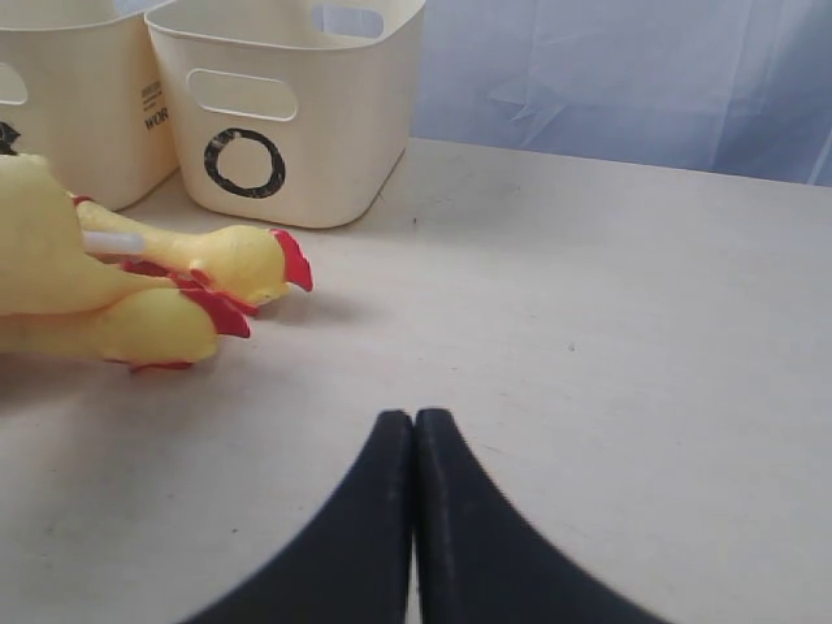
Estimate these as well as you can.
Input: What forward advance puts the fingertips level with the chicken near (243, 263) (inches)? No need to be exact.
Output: 11 in
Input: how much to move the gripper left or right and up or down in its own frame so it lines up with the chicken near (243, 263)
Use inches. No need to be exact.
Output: left by 4 in / down by 2 in
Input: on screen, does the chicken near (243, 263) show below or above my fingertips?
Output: above
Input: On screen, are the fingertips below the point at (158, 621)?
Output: no
